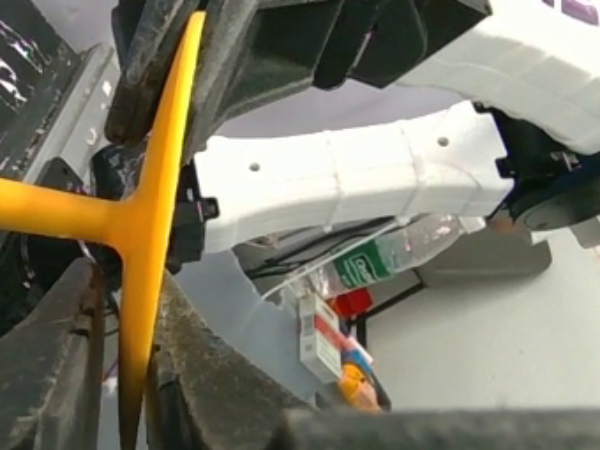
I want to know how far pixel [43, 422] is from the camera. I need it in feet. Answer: The depth at pixel [43, 422] is 0.2 feet.
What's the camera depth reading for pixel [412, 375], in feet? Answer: In camera coordinates, pixel [412, 375] has a depth of 10.0 feet.
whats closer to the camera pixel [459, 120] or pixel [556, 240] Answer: Comparing pixel [459, 120] with pixel [556, 240], the nearer to the camera is pixel [459, 120].
